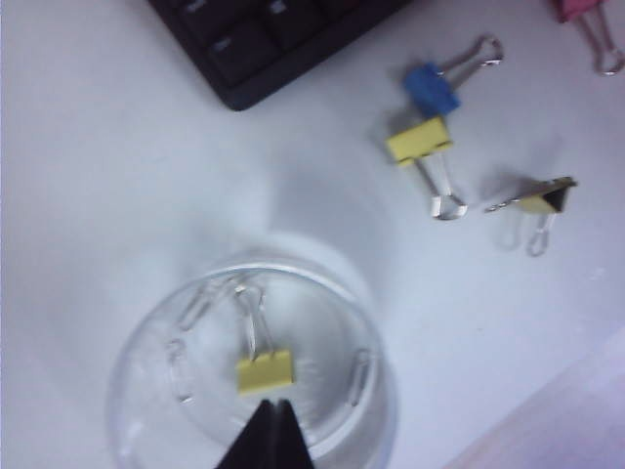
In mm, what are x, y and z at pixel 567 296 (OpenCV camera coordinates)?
(121, 30, 219)

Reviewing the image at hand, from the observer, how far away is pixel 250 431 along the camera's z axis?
8.4 centimetres

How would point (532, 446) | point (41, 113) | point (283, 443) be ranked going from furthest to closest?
point (532, 446) > point (41, 113) > point (283, 443)

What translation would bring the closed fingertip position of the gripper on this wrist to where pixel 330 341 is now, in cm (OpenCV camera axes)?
(1.4, 1.3, 11.9)

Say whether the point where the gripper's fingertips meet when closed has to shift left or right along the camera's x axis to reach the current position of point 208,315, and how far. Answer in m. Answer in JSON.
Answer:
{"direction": "left", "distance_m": 0.044}

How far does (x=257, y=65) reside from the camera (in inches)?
7.47

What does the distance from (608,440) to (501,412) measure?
0.119 metres

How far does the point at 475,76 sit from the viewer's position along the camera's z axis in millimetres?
212

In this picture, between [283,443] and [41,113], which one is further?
[41,113]

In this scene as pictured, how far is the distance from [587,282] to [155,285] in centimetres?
20.9

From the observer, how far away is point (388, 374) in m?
0.216

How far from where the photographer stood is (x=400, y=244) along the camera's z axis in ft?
0.703

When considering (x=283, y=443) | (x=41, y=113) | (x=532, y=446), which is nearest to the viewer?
(x=283, y=443)

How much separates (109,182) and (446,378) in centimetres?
18.6

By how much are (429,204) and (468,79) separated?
0.203 ft

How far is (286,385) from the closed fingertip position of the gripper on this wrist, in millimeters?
124

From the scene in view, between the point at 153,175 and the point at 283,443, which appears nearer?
the point at 283,443

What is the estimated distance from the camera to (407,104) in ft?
0.693

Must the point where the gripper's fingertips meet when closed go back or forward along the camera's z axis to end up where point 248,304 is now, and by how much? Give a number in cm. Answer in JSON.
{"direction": "forward", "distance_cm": 11.7}

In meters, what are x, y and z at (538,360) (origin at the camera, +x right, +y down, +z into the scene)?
(0.107, 0.061, 0.220)

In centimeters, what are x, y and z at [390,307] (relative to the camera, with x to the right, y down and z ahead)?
(3.4, 3.5, 21.5)

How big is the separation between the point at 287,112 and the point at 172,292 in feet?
0.332

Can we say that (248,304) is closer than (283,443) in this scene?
No

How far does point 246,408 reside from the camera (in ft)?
0.702

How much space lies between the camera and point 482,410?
8.64 inches

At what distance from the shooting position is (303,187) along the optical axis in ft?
0.693

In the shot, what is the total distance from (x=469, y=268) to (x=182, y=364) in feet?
0.478
